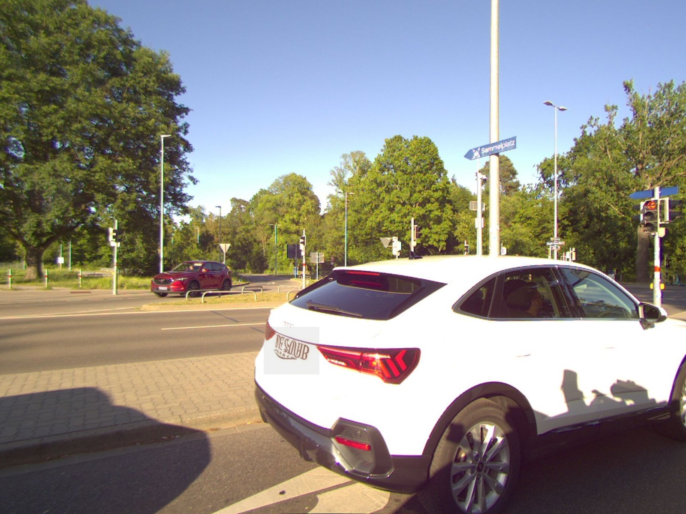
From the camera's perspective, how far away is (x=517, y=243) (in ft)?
208

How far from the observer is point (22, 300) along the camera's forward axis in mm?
15363

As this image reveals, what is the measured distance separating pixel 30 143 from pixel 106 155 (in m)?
5.75

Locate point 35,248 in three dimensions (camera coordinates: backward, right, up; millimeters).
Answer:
(-31090, -23054, 605)

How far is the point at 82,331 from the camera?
8.05 m

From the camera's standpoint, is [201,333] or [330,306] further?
[201,333]

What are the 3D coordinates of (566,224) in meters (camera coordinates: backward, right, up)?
(-59.09, 30.85, 4.32)

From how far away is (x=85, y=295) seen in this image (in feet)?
56.7

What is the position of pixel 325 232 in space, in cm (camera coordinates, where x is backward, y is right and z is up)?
(-7751, -330, 439)

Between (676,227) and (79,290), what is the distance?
5651 centimetres

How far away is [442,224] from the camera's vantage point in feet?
203

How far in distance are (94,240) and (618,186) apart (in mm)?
51309

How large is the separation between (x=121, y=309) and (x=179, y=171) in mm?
26802

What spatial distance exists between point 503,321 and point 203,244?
59.4m

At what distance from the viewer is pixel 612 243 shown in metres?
52.9

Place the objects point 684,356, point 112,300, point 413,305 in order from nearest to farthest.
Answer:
point 413,305 < point 684,356 < point 112,300

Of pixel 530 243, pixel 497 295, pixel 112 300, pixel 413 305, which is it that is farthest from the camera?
pixel 530 243

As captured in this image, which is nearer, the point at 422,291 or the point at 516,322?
the point at 422,291

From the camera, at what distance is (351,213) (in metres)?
70.1

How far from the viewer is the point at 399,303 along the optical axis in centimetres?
238

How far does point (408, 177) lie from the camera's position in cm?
6242

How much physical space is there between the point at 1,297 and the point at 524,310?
19.2m

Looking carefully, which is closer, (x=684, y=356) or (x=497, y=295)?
(x=497, y=295)
